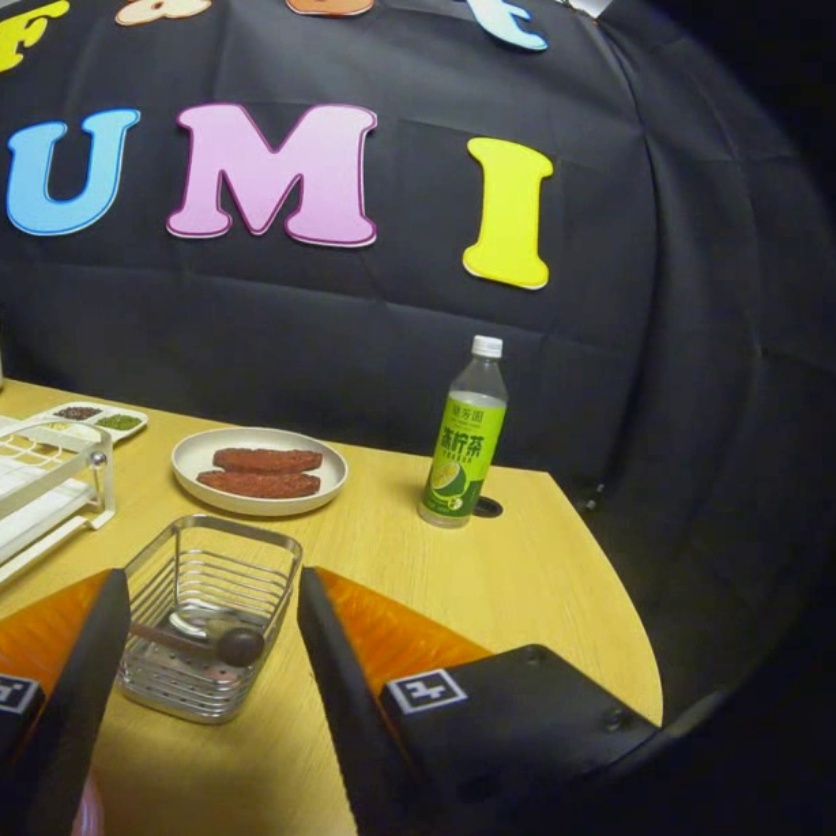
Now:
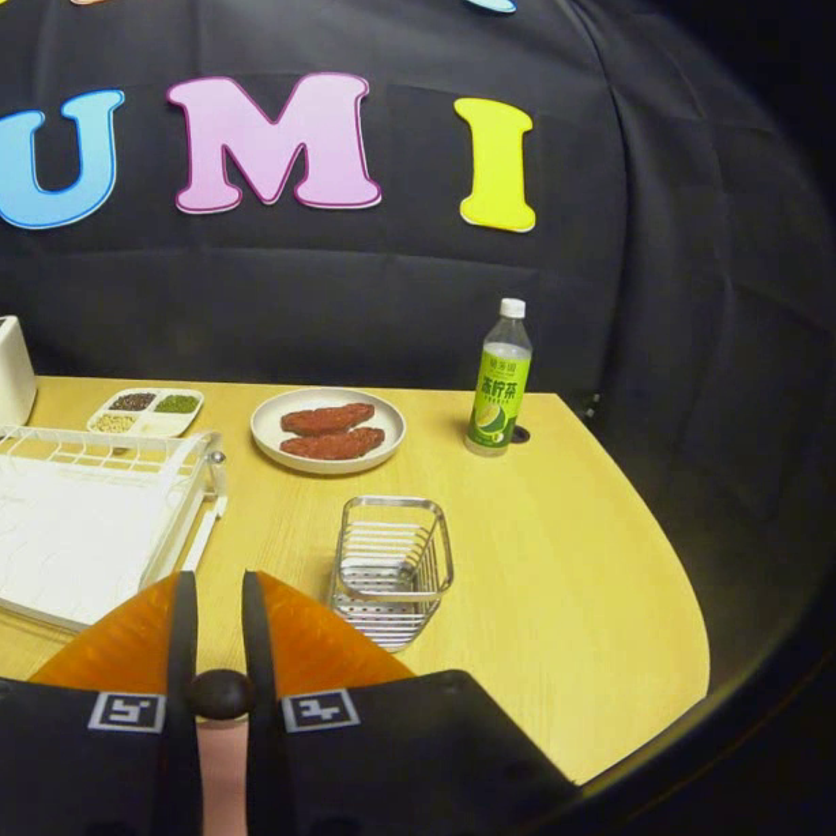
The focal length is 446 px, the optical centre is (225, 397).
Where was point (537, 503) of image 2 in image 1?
[484, 589]
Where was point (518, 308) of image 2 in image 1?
[493, 346]
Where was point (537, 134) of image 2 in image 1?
[557, 180]
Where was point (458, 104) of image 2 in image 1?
[472, 143]
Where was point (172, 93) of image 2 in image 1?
[182, 116]
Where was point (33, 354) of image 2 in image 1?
[6, 355]
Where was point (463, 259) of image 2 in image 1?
[461, 314]
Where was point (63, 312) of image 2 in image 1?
[48, 321]
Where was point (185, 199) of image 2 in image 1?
[176, 221]
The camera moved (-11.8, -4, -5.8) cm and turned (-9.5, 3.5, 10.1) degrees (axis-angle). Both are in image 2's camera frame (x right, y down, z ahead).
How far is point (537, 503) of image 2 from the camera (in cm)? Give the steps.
Same point in image 1: (484, 589)
Lens distortion: too large to triangulate
Depth ≈ 38.0 cm
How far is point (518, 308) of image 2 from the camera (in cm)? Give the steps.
Same point in image 1: (493, 346)
Lens distortion: too large to triangulate
Depth ≈ 40.0 cm
